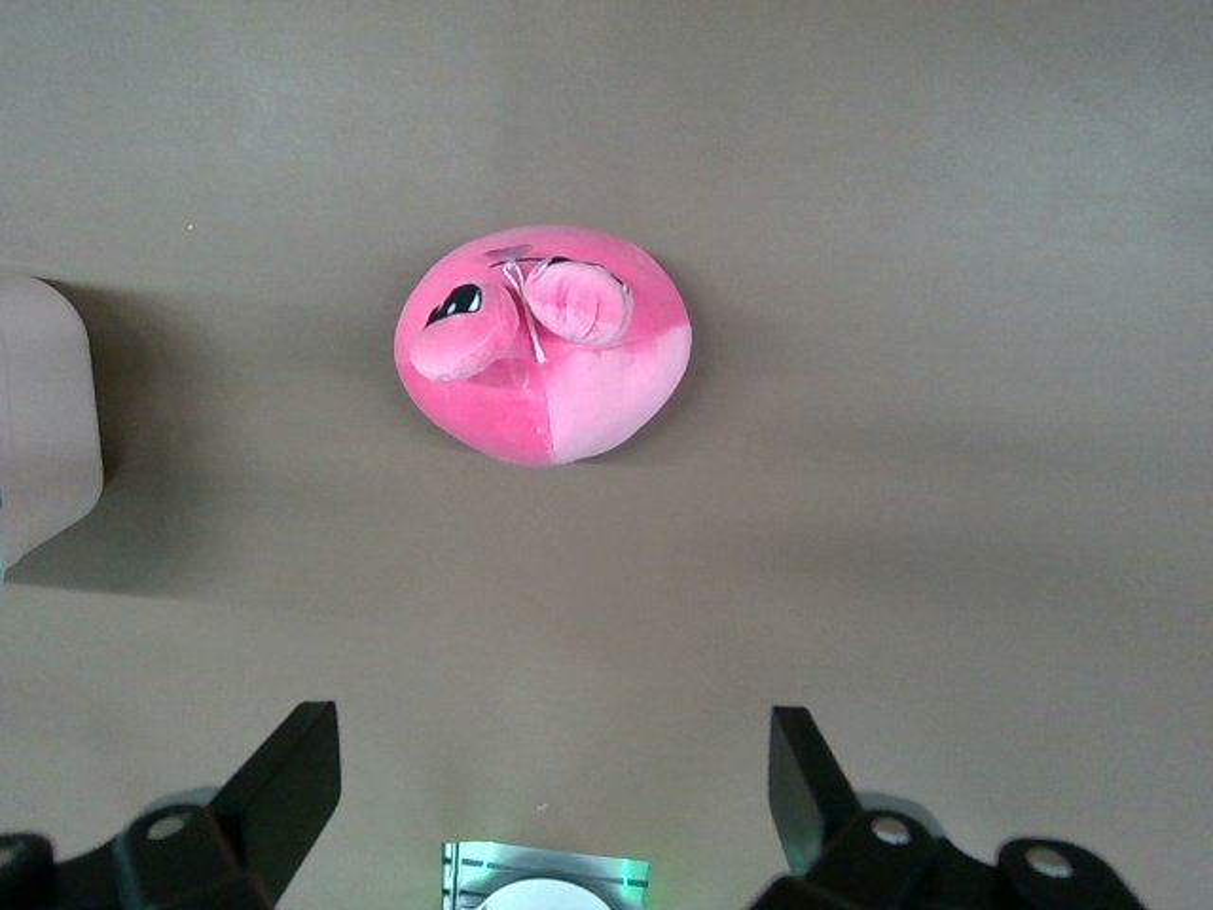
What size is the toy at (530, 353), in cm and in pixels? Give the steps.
Actual size ≈ 16.3 cm
Endpoints: (452, 432), (638, 246)
Size in pixels = √((638 − 452)² + (432 − 246)²) = 263 px
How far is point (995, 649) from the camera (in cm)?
60.2
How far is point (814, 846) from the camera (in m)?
0.118
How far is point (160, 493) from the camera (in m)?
0.596
